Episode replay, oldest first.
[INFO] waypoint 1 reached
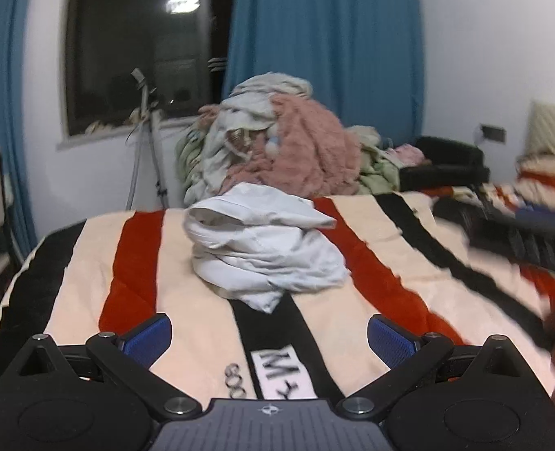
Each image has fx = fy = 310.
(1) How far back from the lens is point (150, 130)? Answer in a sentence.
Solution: Point (150, 130) has a depth from the camera of 127.0 cm.
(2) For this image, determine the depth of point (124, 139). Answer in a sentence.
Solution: The distance between the lens and point (124, 139) is 154.1 cm.
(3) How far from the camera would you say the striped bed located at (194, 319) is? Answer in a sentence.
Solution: The camera sees the striped bed located at (194, 319) at a depth of 36.5 cm.
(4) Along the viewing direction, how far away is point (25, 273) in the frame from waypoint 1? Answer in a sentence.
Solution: Point (25, 273) in the frame from waypoint 1 has a depth from the camera of 39.4 cm.
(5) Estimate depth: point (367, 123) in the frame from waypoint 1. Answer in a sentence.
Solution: The camera is separated from point (367, 123) in the frame from waypoint 1 by 182.2 cm.
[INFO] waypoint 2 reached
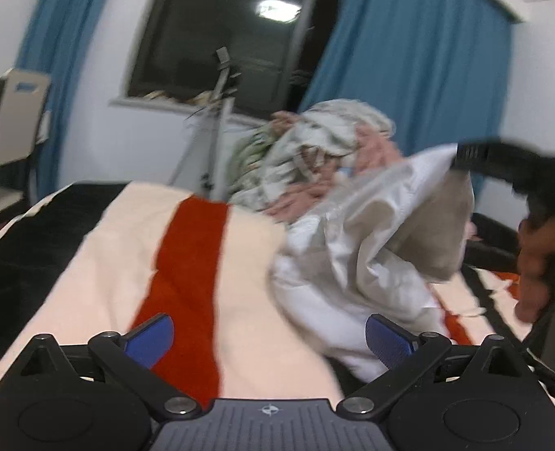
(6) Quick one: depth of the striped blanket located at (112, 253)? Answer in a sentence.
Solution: The striped blanket located at (112, 253) appears at a camera distance of 28.9 cm.
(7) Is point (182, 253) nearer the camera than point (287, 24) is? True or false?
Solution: True.
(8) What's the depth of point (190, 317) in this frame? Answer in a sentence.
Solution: In camera coordinates, point (190, 317) has a depth of 26.0 cm.
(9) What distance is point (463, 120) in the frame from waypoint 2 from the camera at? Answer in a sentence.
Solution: Point (463, 120) in the frame from waypoint 2 lies at roughly 157.6 cm from the camera.
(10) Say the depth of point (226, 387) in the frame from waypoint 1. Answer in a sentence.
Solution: The camera sees point (226, 387) in the frame from waypoint 1 at a depth of 26.4 cm.
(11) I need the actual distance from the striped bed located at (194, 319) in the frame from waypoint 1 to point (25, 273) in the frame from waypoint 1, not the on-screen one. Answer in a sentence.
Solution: The estimated distance from point (25, 273) in the frame from waypoint 1 to the striped bed located at (194, 319) in the frame from waypoint 1 is 34.3 cm.
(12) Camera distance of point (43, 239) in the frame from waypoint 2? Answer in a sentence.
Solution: Looking through the camera, point (43, 239) in the frame from waypoint 2 is about 26.9 cm away.
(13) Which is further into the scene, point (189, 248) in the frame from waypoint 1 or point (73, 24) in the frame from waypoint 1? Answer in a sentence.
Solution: Ranking point (189, 248) in the frame from waypoint 1 and point (73, 24) in the frame from waypoint 1 by depth, the farther comes out as point (73, 24) in the frame from waypoint 1.
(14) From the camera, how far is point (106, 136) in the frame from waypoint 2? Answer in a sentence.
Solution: The estimated depth of point (106, 136) in the frame from waypoint 2 from the camera is 143.6 cm.
